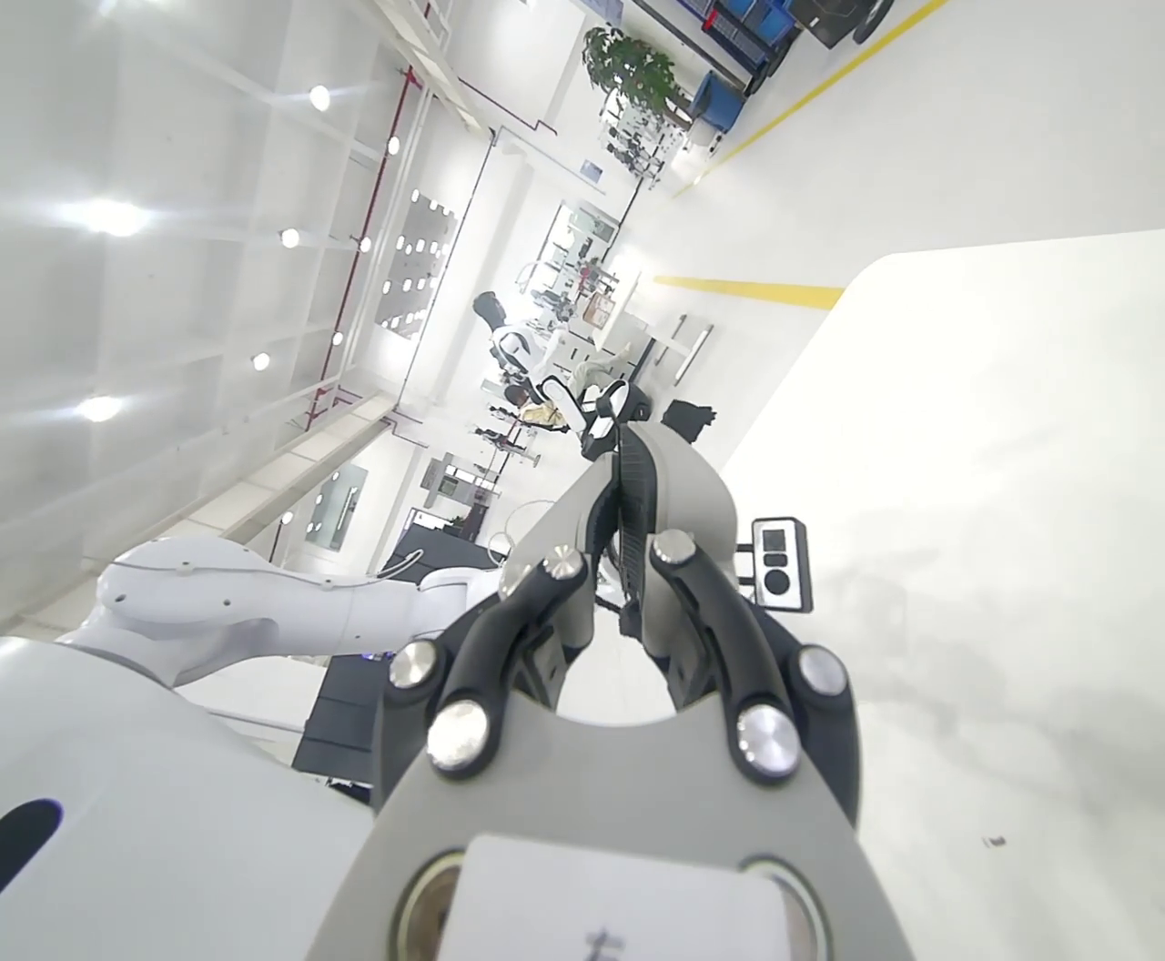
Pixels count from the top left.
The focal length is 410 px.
In the real world, how long is the potted plant? Use m. Round it. Around 1.3m.
Give me the depth of the potted plant. Use m. Round it. Around 4.5m.
